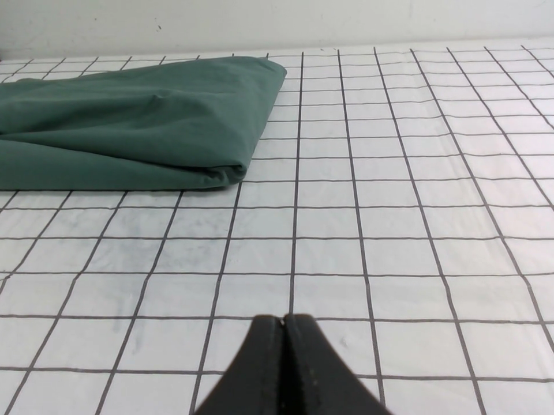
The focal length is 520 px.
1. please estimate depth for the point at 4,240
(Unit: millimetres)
Depth: 389 millimetres.
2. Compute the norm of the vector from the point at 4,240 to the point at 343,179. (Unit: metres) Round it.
roughly 0.27 metres
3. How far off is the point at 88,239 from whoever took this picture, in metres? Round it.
0.39 metres, roughly.
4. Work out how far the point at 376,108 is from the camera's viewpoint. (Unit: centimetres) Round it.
Somewhere near 56 centimetres.
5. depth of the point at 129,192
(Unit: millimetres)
Looks like 440 millimetres.
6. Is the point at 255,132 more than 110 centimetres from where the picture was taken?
no
